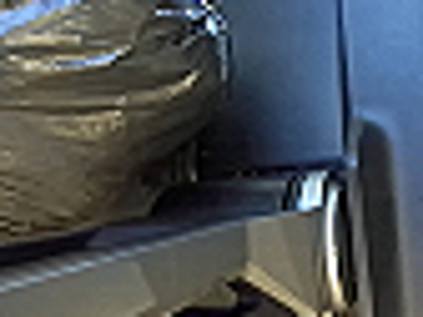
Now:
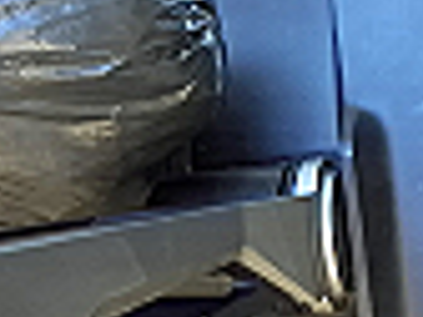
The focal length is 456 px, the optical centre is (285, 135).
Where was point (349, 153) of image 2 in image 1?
[354, 164]
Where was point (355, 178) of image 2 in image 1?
[360, 190]
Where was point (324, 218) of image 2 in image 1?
[329, 233]
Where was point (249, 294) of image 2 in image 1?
[253, 309]
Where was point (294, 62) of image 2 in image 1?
[300, 71]
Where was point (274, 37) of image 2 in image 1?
[280, 44]
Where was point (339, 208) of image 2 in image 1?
[344, 222]
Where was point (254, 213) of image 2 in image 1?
[258, 230]
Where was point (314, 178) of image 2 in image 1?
[319, 192]
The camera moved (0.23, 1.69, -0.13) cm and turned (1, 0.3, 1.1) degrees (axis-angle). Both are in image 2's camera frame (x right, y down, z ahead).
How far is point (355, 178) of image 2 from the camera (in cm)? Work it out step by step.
Match in image 1: (360, 190)
Lens distortion: small
Without the rotation = (360, 190) rotated by (-1, -0.3, -1.1) degrees = (359, 197)
Shift in y = 197 - 178 = 19 px
Pixels from centre = 197 - 135 = 62 px
Depth = (focal length * move down - pixels from centre * move ahead) / shift = (456 * 1.69 - 62 * (-0.13)) / 19 = (770.64 - (-8.06)) / 19 = 778.7 / 19 = 41.0 cm
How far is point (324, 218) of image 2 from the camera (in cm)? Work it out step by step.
Match in image 1: (329, 233)
Lens distortion: small
Without the rotation = (329, 233) rotated by (-1, -0.3, -1.1) degrees = (329, 240)
Shift in y = 240 - 218 = 22 px
Pixels from centre = 240 - 135 = 105 px
Depth = (focal length * move down - pixels from centre * move ahead) / shift = (456 * 1.69 - 105 * (-0.13)) / 22 = (770.64 - (-13.65)) / 22 = 784.29 / 22 = 35.6 cm
